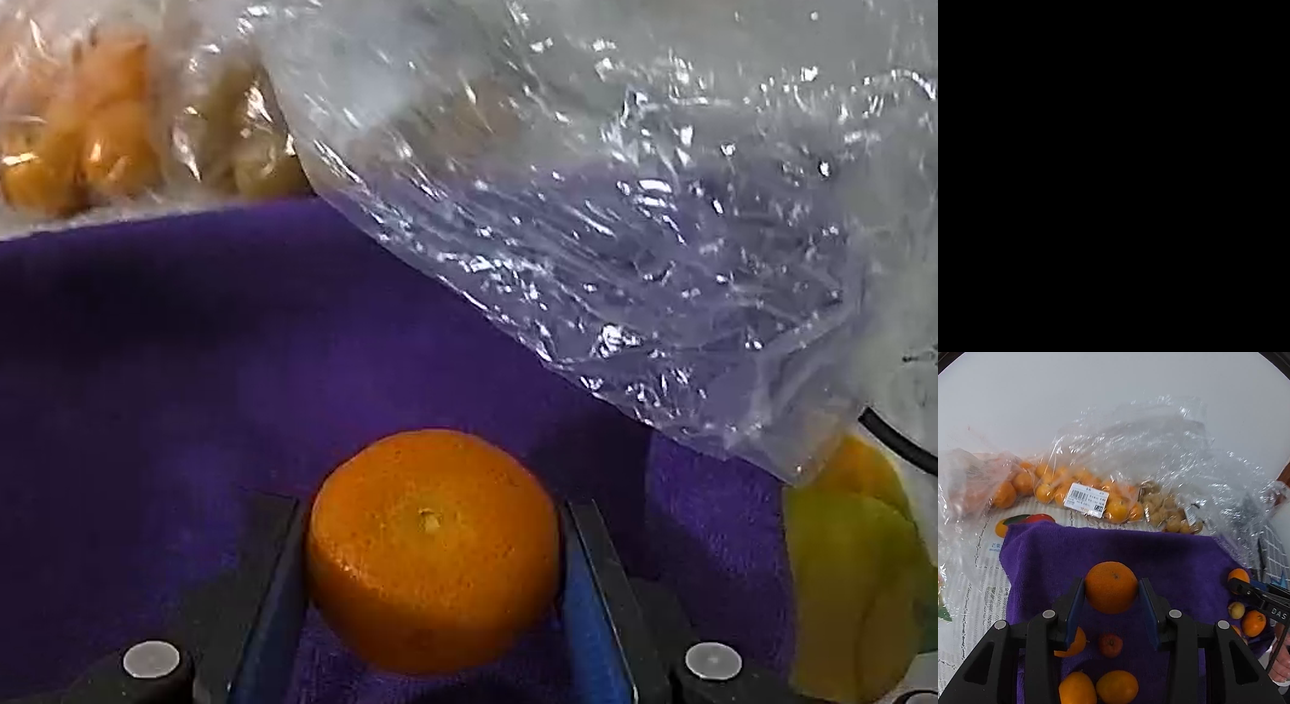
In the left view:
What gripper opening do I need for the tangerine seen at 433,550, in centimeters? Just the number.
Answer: 3.8
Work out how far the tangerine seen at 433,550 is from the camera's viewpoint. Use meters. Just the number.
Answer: 0.102
